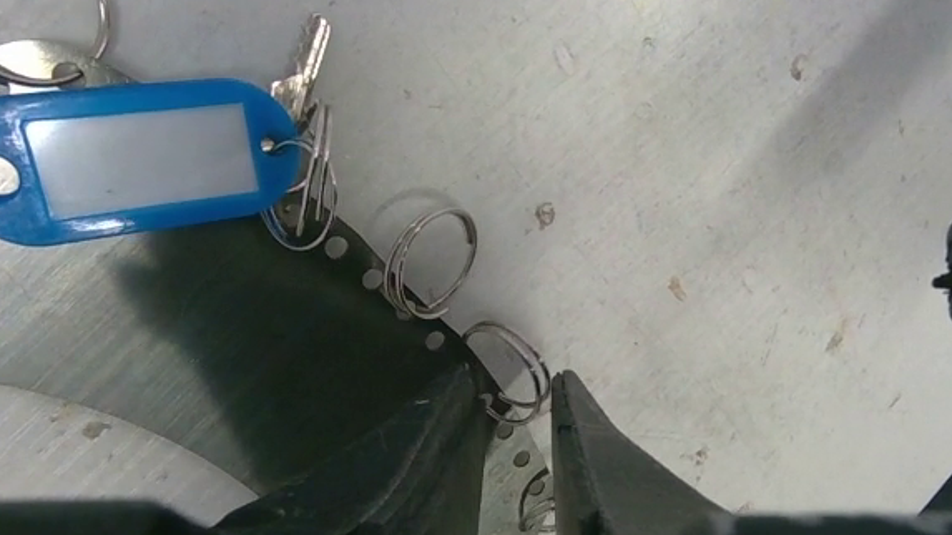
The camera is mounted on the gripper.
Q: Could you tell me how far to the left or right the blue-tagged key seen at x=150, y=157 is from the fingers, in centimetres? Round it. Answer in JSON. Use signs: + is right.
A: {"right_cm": -5}
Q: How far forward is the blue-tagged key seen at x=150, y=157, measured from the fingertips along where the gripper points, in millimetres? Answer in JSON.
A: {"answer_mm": 5}
